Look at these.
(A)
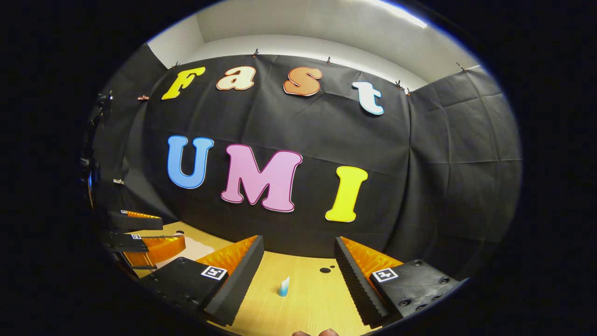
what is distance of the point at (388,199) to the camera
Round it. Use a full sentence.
From where the picture was taken, the point at (388,199) is about 70 centimeters away.
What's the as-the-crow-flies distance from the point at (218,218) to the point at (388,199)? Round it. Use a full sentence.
A straight line from the point at (218,218) to the point at (388,199) would be 93 centimeters long.
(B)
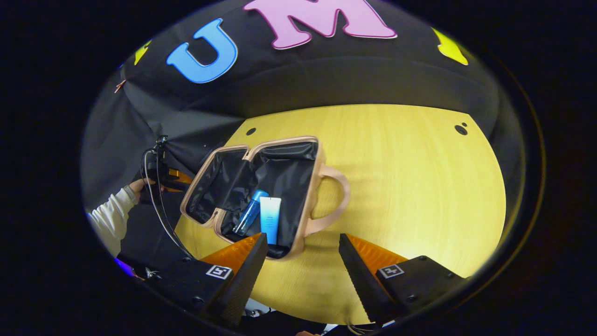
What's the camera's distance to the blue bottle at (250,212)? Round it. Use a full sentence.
In this image, the depth of the blue bottle at (250,212) is roughly 36 centimeters.
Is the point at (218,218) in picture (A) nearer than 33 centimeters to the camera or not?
no
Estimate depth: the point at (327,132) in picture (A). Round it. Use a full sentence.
Relative to the camera, the point at (327,132) in picture (A) sits at a depth of 74 centimeters.
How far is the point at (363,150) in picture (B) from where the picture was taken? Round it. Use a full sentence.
The point at (363,150) in picture (B) lies at roughly 38 centimeters from the camera.
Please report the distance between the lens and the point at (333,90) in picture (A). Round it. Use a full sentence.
Measured from the camera, the point at (333,90) in picture (A) is 82 centimeters away.
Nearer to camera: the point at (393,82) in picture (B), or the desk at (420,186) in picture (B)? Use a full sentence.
Looking at the point at (393,82) in picture (B) and the desk at (420,186) in picture (B), the camera sits closer to the desk at (420,186) in picture (B).
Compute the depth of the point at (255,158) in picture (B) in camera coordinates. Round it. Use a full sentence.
From the look of it, the point at (255,158) in picture (B) is 47 centimeters from the camera.
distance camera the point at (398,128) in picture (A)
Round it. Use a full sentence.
The depth of the point at (398,128) in picture (A) is 80 centimeters.
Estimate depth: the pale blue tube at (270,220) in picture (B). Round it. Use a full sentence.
From the look of it, the pale blue tube at (270,220) in picture (B) is 34 centimeters from the camera.
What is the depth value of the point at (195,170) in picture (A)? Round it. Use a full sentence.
The camera's distance to the point at (195,170) in picture (A) comes out to 67 centimeters.
